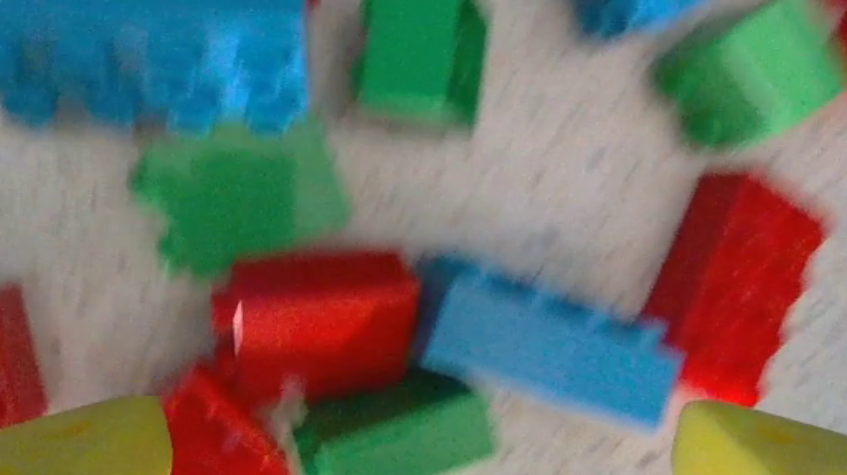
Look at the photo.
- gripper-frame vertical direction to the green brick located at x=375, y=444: down
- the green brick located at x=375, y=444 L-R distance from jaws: left: 9 millimetres
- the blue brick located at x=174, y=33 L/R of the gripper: left
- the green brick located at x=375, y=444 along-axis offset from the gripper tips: 28 millimetres
